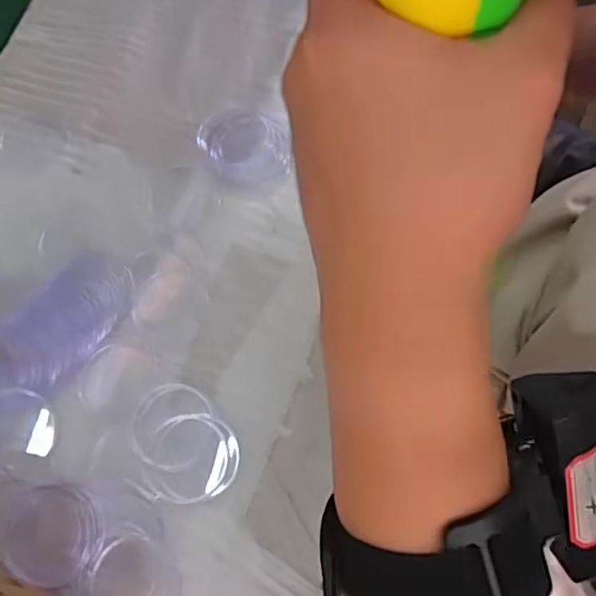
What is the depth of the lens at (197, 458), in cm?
31.7
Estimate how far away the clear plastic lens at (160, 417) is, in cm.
32.2
